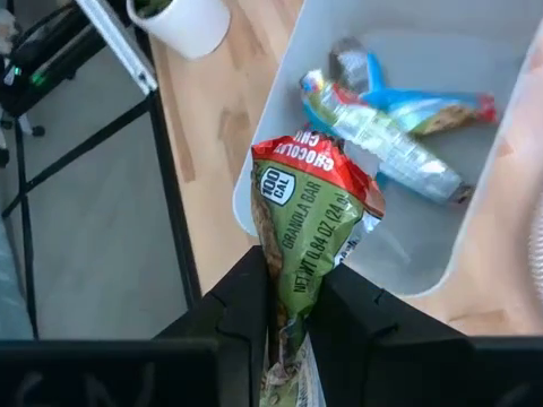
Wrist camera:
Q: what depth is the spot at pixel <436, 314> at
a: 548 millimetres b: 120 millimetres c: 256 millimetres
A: c: 256 millimetres
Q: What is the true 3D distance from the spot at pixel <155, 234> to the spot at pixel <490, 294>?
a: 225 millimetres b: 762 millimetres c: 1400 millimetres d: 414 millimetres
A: c: 1400 millimetres
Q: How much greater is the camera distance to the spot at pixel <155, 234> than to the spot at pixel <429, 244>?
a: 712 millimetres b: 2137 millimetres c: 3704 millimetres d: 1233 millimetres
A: d: 1233 millimetres
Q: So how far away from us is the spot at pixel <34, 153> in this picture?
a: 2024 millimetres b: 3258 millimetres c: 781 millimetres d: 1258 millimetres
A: a: 2024 millimetres
